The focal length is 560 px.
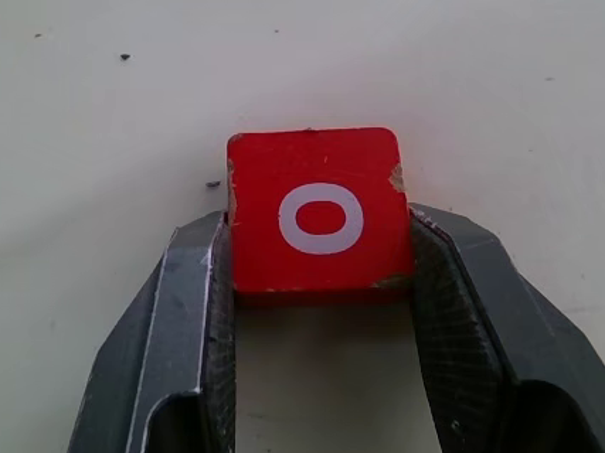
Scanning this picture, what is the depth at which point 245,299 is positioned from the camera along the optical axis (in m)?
0.09

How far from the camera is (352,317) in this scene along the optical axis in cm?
10.5

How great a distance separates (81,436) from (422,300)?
0.05 m

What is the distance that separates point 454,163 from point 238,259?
0.05 metres

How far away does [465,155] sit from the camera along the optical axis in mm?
118

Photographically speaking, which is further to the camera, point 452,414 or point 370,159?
point 370,159

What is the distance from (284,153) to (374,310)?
33 mm

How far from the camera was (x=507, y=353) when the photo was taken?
0.06 m

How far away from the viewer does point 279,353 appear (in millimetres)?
101

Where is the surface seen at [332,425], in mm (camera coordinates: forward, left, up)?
(92, -5, -32)

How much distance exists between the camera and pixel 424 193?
0.12m

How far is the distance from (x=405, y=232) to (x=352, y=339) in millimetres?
22

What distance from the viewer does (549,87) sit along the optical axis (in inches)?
4.93

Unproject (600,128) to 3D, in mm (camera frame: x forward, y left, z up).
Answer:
(121, -63, 21)

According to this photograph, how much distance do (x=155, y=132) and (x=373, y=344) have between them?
0.06 meters

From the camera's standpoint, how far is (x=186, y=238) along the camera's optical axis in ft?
0.28

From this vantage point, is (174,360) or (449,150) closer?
(174,360)

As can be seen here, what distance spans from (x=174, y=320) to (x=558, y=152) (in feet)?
0.29

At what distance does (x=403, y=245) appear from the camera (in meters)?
0.09

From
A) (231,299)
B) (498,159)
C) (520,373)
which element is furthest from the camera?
(498,159)

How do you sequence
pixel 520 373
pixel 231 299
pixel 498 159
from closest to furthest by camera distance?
pixel 520 373
pixel 231 299
pixel 498 159

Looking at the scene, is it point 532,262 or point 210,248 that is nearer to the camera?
point 210,248

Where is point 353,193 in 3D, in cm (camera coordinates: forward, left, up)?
(9.8, -0.9, 0.6)
